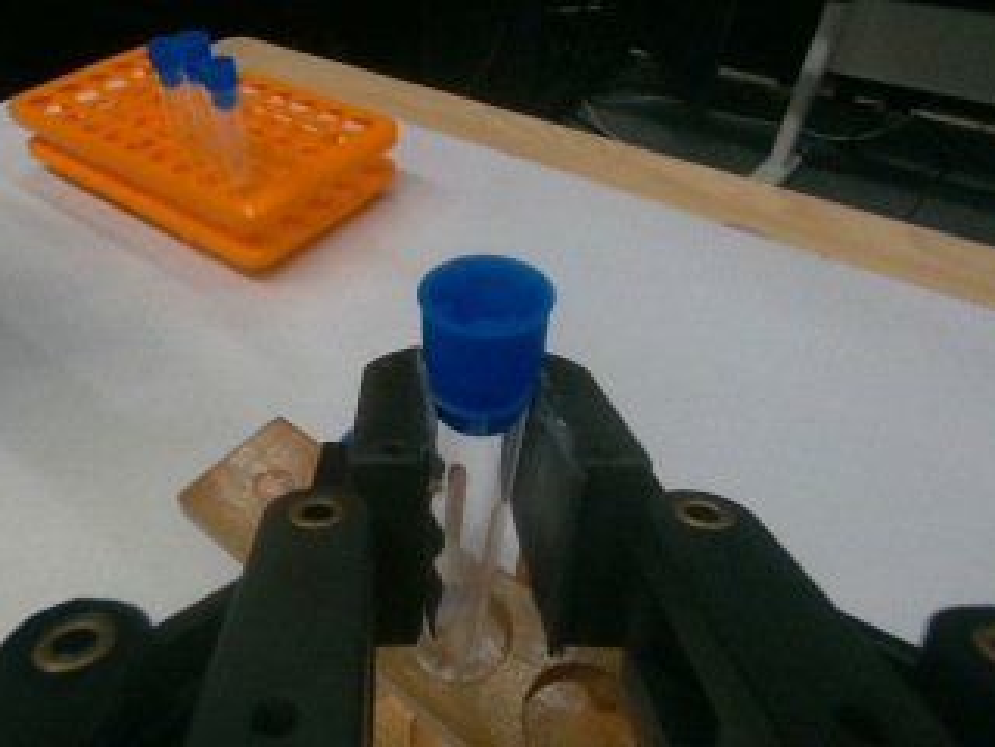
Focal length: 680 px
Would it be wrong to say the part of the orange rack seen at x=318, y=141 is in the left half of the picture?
No.

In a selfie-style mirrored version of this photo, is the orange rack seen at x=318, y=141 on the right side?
Yes.

